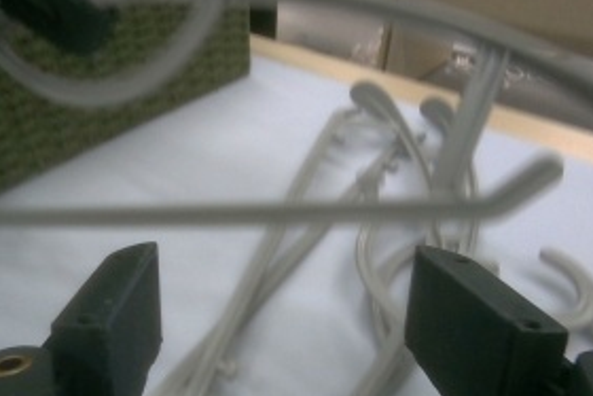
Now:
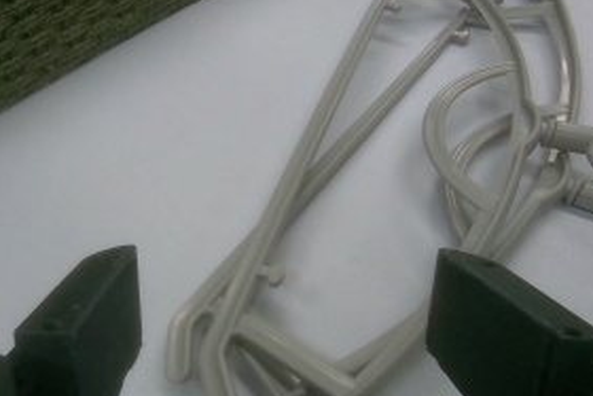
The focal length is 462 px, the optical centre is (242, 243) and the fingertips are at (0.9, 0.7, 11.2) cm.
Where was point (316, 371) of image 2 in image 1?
out of view
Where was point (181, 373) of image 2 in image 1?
out of view
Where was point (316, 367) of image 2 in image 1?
out of view
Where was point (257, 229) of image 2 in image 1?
[217, 328]
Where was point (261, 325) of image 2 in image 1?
out of view
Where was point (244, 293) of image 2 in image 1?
[204, 384]
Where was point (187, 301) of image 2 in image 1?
[155, 390]
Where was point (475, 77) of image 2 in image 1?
[400, 198]
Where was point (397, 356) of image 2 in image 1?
out of view
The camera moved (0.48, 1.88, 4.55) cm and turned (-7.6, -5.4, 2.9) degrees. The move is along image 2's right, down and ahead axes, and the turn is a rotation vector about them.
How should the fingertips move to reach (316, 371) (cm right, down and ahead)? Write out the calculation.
In image 1: out of view, so can't triangulate
Depth by eye ≈ 16.0 cm
Right of the camera = (x - centre x) * depth / focal length = (316 - 242) * 16.0 / 462 = 2.6 cm
Down from the camera = (y - centre y) * depth / focal length = (371 - 243) * 16.0 / 462 = 4.4 cm
Offset = (right, down, depth) - fingertips = (2.6, 4.4, 16.0) - (0.9, 0.7, 11.2) = (1.7, 3.7, 4.8) cm
Is that point where the fingertips would close? no
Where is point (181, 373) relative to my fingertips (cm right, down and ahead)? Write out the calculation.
In image 1: out of view, so can't triangulate
Depth by eye ≈ 17.5 cm
Right of the camera = (x - centre x) * depth / focal length = (181 - 242) * 17.5 / 462 = -2.3 cm
Down from the camera = (y - centre y) * depth / focal length = (373 - 243) * 17.5 / 462 = 4.9 cm
Offset = (right, down, depth) - fingertips = (-2.3, 4.9, 17.5) - (0.9, 0.7, 11.2) = (-3.2, 4.2, 6.3) cm
Is that point where the fingertips would close? no
